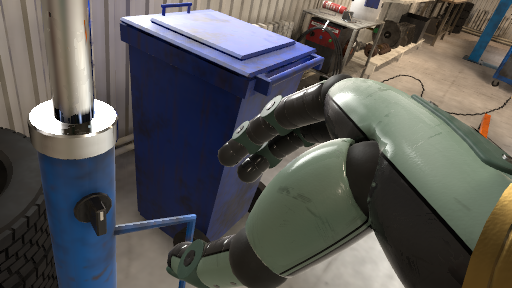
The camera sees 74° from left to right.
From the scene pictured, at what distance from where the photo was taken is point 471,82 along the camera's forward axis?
17.151ft

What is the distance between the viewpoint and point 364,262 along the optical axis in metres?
1.727

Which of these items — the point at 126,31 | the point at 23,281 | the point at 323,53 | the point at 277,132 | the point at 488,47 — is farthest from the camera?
the point at 488,47

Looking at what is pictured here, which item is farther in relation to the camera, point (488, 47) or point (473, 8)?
point (473, 8)

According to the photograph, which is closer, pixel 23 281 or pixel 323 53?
pixel 23 281

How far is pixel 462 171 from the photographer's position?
6.0 cm

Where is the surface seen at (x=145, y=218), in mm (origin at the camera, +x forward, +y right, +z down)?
(1662, -538, 363)

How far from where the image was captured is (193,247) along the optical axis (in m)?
0.118

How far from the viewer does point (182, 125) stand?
48.76 inches

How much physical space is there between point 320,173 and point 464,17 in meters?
11.056

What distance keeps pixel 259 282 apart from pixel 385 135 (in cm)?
5.0

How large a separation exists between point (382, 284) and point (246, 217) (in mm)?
738

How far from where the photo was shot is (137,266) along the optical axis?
1.444 metres

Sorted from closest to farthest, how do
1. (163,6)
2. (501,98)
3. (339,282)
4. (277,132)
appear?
(277,132)
(163,6)
(339,282)
(501,98)

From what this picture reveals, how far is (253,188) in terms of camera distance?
5.505 ft

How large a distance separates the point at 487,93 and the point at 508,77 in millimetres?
538

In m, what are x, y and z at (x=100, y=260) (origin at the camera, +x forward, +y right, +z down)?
(0.463, -0.211, 0.158)

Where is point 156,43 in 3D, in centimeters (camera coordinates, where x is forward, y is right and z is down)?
(111.8, -32.6, -32.9)

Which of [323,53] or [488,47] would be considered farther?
[488,47]

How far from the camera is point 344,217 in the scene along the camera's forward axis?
0.076 m

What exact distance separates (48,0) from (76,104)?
3.93 inches

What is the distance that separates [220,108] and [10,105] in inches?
37.07

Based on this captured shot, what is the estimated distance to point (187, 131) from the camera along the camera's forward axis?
48.70 inches
